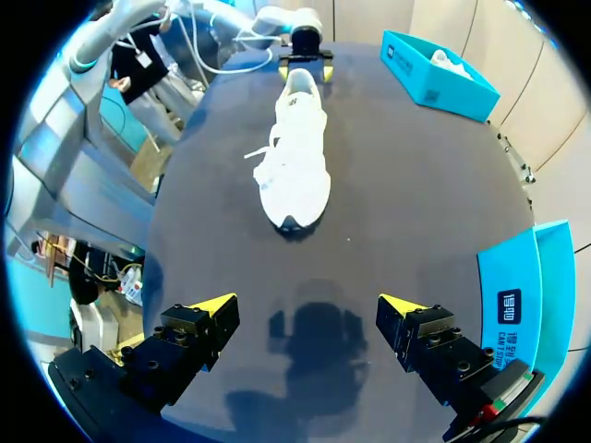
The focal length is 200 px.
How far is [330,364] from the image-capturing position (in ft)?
0.734

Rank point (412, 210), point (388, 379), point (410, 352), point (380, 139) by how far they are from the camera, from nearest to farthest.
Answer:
point (410, 352) < point (388, 379) < point (412, 210) < point (380, 139)

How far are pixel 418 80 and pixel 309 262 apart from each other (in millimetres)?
524

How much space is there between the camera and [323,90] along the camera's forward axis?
1.365 ft

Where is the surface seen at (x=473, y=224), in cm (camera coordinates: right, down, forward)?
(31.6, -0.5, 27.4)

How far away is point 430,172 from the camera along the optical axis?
316 mm

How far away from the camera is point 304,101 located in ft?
0.874

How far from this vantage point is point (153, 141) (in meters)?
1.436

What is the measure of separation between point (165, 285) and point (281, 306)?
222 mm

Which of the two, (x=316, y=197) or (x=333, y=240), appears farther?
(x=333, y=240)

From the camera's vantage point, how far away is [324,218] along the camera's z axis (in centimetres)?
29.7

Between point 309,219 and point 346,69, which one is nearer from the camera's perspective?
point 309,219

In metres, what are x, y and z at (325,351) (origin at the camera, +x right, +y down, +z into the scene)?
(0.024, 0.173, 0.231)

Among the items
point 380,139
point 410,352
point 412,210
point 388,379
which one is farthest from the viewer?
point 380,139

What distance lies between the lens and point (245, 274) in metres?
0.275

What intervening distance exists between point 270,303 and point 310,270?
75 millimetres

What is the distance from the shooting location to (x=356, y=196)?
1.005 feet

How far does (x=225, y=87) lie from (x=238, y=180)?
0.425 m

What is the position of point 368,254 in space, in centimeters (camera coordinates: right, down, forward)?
(8.8, 4.0, 27.4)

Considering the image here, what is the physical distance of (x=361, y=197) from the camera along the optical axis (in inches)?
12.00

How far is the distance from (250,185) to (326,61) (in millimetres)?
359

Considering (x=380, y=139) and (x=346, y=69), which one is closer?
(x=380, y=139)

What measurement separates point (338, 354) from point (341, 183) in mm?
267
